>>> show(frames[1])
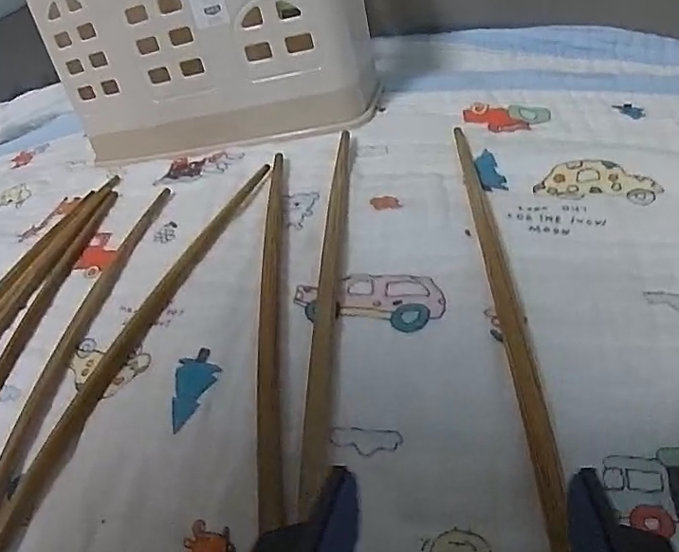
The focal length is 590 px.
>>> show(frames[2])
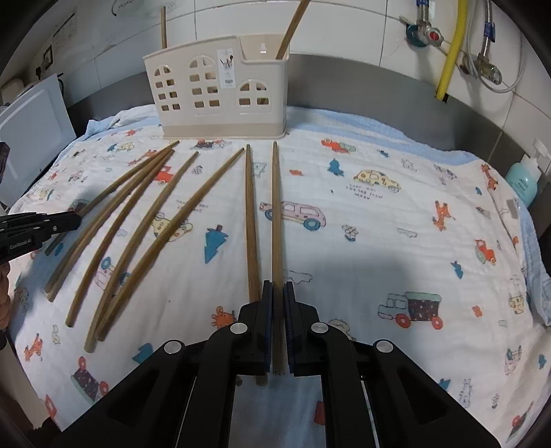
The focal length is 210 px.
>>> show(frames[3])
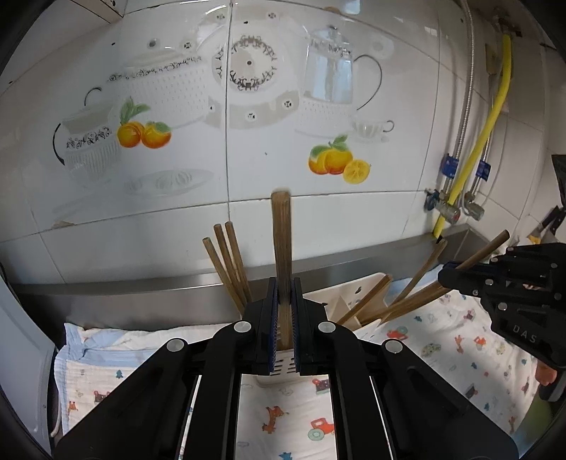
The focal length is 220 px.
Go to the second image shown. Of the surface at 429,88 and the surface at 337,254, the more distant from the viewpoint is the surface at 429,88.
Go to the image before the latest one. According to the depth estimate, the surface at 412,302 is 0.124 metres from the camera.
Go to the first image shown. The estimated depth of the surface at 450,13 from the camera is 0.364 metres.
